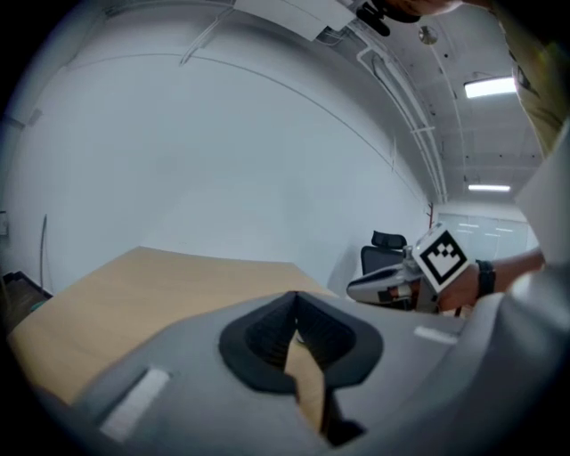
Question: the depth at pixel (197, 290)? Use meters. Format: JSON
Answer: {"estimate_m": 0.373}

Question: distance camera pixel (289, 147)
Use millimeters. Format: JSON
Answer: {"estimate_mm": 842}

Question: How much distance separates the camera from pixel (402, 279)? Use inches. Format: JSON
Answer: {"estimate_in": 6.4}

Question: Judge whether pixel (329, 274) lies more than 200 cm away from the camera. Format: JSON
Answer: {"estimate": false}

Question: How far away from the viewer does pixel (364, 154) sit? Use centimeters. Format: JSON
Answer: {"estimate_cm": 123.3}

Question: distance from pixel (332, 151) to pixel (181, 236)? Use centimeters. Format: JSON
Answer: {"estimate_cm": 123.9}

